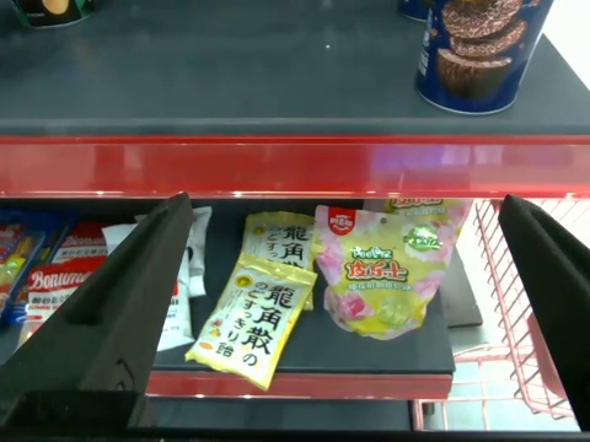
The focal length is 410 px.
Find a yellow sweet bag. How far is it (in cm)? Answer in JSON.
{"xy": [259, 313], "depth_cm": 60.6}
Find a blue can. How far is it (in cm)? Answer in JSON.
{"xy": [481, 50], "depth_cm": 21.8}
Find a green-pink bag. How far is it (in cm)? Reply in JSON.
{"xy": [387, 263], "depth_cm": 51.1}
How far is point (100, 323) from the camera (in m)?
0.077
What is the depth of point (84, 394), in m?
0.062
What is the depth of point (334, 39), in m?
0.323
